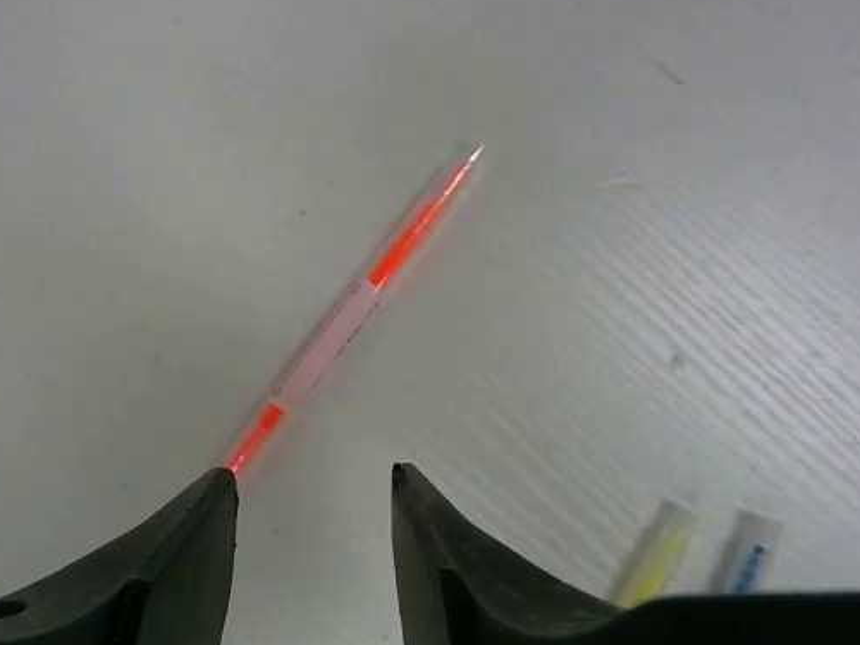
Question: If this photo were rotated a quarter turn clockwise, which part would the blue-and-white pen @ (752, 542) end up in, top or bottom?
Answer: bottom

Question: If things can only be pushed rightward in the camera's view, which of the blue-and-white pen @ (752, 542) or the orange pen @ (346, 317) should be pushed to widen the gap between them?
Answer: the blue-and-white pen

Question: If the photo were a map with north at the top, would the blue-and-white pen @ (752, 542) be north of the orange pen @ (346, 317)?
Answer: no

